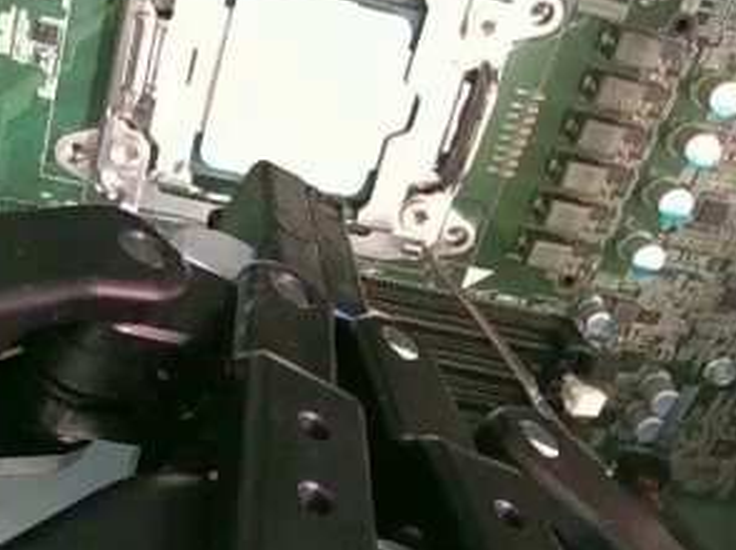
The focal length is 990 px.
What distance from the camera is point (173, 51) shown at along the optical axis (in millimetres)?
214

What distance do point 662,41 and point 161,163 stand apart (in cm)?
11.6

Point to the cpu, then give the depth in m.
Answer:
(316, 81), 0.221 m

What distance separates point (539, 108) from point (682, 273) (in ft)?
0.202

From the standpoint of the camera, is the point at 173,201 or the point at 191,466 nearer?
the point at 191,466

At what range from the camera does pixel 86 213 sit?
0.109 meters

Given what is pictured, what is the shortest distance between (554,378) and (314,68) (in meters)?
0.105

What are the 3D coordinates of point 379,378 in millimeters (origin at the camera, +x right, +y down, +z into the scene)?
(1, 12, 118)

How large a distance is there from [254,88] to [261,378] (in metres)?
0.134

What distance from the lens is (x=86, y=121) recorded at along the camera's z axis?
226mm

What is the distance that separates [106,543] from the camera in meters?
0.075

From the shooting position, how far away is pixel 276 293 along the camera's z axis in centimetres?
12.1

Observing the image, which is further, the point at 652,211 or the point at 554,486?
the point at 652,211

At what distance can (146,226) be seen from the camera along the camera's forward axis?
113mm

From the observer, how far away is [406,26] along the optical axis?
0.218m

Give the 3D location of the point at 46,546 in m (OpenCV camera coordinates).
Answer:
(-0.024, 0.021, 0.072)

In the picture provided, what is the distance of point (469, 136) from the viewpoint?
0.769 ft
